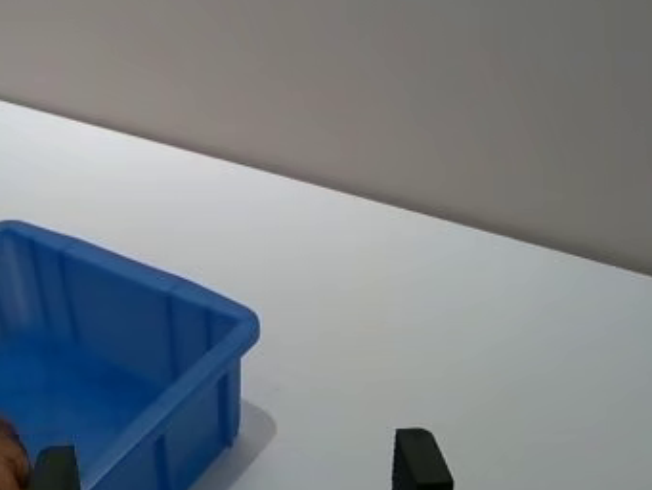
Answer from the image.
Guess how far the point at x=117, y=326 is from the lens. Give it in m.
~0.40 m
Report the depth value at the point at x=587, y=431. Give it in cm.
~40 cm
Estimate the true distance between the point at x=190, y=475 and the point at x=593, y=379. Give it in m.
~0.23 m
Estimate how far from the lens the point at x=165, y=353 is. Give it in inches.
~15 in
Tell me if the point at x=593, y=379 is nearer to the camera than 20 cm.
No
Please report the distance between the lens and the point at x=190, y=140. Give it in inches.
~25 in
